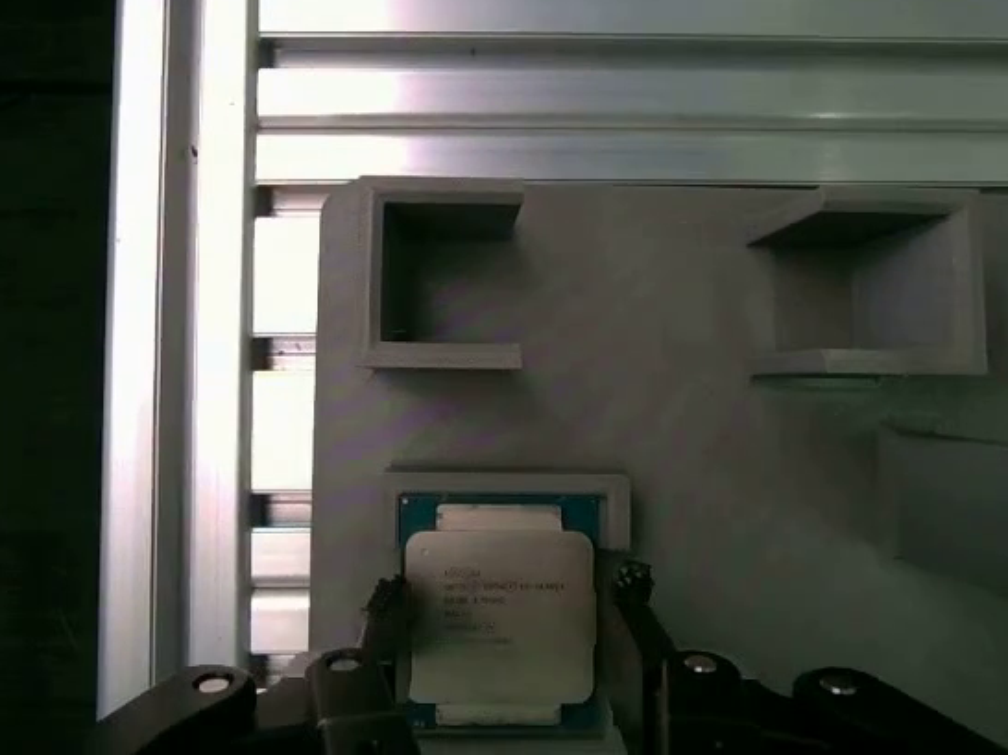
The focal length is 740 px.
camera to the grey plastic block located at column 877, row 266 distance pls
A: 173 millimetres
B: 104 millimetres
A
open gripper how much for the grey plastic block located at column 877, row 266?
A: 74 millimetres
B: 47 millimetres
B
